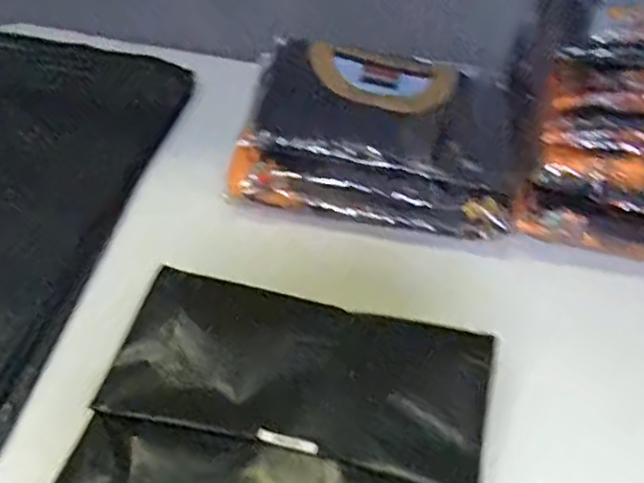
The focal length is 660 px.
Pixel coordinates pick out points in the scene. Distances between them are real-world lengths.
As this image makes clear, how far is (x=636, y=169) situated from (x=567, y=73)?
104 millimetres

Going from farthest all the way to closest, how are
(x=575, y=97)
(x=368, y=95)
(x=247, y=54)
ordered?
1. (x=247, y=54)
2. (x=368, y=95)
3. (x=575, y=97)

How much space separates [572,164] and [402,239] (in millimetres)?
161

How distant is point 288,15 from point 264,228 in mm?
358

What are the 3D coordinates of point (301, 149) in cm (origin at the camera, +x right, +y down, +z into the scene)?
(-1.9, -8.3, 58.9)

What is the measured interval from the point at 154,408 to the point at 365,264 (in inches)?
9.36

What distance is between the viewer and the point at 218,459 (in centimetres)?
44.7

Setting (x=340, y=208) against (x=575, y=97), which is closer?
(x=575, y=97)

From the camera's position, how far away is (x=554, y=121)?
0.52 m

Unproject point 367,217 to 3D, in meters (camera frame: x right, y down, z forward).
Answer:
(0.042, -0.023, 0.606)

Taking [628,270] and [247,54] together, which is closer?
[628,270]

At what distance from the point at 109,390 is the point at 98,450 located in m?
0.04

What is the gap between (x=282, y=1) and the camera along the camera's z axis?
0.83 meters

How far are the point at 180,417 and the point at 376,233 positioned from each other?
0.25m

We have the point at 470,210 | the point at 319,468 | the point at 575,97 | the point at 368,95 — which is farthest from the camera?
the point at 368,95

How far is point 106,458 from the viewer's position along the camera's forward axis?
1.483 feet

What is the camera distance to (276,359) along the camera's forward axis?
49.0cm

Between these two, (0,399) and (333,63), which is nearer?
(0,399)

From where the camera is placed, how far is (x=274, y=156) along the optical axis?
59.6cm

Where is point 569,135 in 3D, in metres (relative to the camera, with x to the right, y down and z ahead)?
(0.198, -0.085, 0.525)

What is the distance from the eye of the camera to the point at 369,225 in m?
0.61

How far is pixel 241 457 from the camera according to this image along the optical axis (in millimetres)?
445

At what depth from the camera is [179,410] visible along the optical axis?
46.6cm
